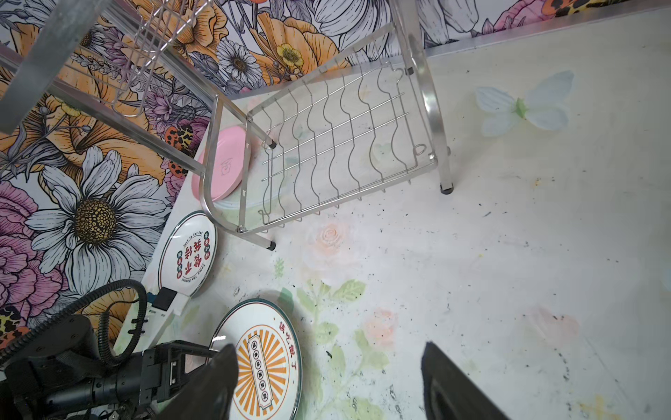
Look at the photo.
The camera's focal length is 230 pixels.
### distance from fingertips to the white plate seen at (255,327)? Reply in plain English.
35 cm.

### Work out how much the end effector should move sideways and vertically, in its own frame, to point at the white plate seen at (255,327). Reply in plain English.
You'd move 12 cm left and 24 cm down.

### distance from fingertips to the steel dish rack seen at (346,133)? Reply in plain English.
40 cm.

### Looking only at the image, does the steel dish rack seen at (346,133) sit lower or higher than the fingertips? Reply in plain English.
In the image, the steel dish rack seen at (346,133) appears higher than the fingertips.

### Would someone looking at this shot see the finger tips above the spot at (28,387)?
Yes.

